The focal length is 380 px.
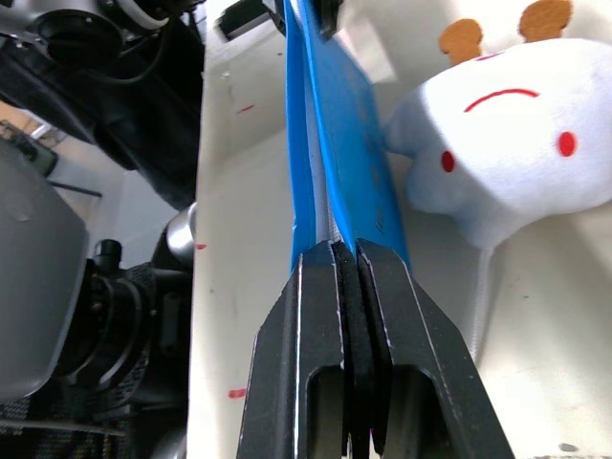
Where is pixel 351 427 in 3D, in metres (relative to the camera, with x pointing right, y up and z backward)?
(0.008, -0.033, -0.061)

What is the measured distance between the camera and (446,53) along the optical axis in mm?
207

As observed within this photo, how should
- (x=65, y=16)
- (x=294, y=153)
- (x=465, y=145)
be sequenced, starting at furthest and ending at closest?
(x=65, y=16) > (x=465, y=145) > (x=294, y=153)

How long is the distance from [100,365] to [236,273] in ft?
0.508

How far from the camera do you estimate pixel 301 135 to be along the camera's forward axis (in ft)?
0.386

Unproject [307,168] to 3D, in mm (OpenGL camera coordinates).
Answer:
(1, 17, -112)

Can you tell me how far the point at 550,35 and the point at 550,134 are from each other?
8.0 centimetres

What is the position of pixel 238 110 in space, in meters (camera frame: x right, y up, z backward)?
(-0.052, 0.092, -0.298)

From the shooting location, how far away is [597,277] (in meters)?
0.139

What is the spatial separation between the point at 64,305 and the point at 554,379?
0.276 metres

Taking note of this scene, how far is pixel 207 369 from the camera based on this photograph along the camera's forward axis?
0.209m

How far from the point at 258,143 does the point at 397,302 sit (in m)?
0.223

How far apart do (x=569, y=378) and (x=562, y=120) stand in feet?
0.303

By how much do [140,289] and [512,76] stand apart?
30.9 cm

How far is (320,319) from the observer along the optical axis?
0.062m

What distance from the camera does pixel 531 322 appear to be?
144mm

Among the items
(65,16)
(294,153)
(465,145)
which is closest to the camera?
(294,153)

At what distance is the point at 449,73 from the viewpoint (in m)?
0.157

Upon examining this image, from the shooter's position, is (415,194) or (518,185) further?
(415,194)

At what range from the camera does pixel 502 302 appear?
151 millimetres

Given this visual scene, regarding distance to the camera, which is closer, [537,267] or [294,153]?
[294,153]

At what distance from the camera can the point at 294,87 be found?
0.407 ft

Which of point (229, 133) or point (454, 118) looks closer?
point (454, 118)
